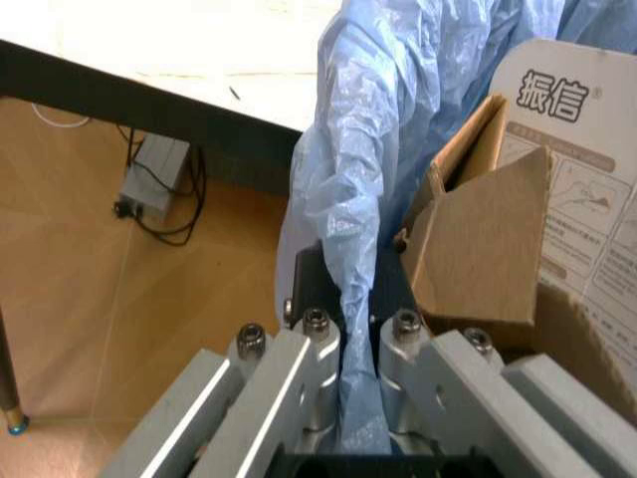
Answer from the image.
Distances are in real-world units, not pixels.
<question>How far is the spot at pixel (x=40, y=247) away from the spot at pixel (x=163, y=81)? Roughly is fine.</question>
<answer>901 millimeters</answer>
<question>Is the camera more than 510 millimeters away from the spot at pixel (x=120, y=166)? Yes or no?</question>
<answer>yes</answer>
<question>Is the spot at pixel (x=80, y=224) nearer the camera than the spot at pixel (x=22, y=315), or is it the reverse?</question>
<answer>the spot at pixel (x=22, y=315)</answer>
